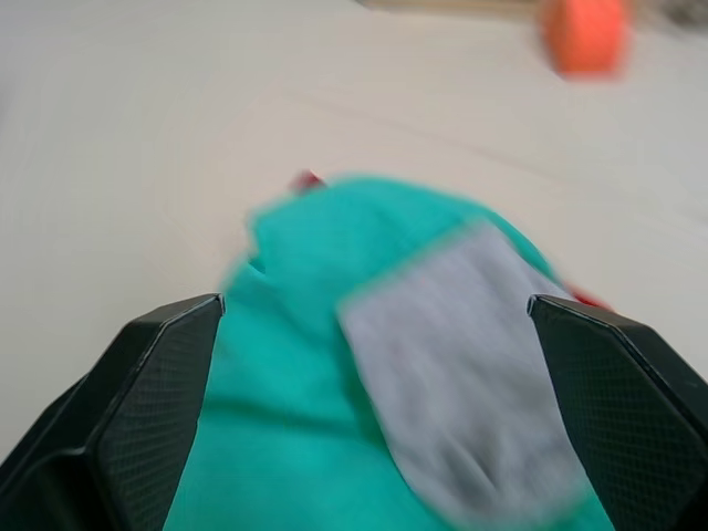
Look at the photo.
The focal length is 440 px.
Could you estimate how far the spot at [107, 436] is from the camera?
about 5.7 cm
The spot at [200, 375] is how far from the camera?
about 8.8 cm
What depth does the camera see the spot at [329, 386] at?
about 17.6 cm
What's the depth to the spot at [538, 329]?
about 10.2 cm
Tell me the distance from the camera to the spot at [431, 446].
about 16.1 cm
Is the spot at [641, 336] less than 4 cm out from the lens?
no
Any idea how far the spot at [200, 375] is from the spot at [329, 386]?
about 9.5 cm
